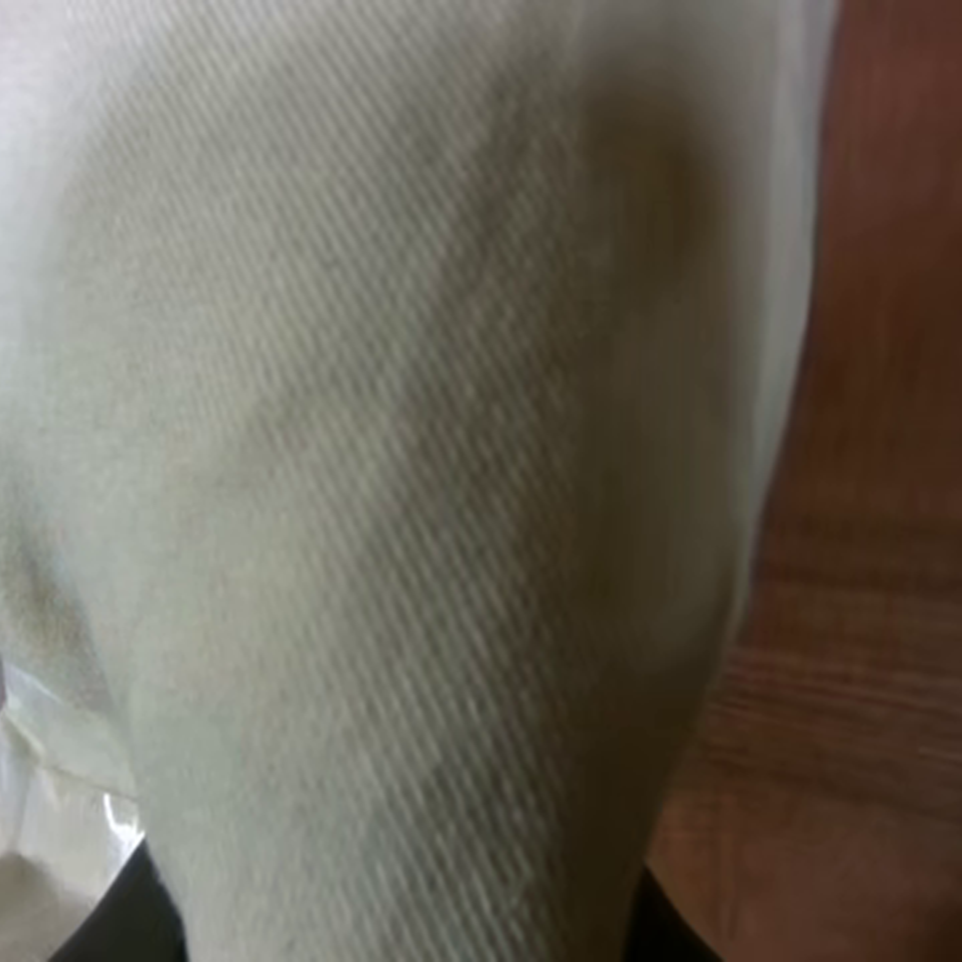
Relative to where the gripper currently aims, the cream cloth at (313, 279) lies one centimetre to the left and six centimetres up.
